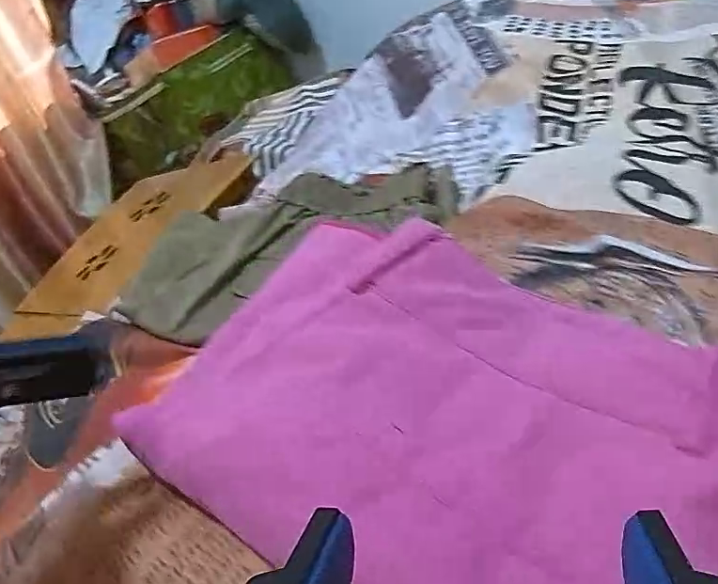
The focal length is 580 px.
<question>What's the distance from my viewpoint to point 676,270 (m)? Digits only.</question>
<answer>0.242</answer>
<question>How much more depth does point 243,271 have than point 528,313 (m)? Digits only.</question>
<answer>0.269</answer>
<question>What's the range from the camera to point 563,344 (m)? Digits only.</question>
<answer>0.213</answer>
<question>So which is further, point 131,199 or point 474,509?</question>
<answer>point 131,199</answer>
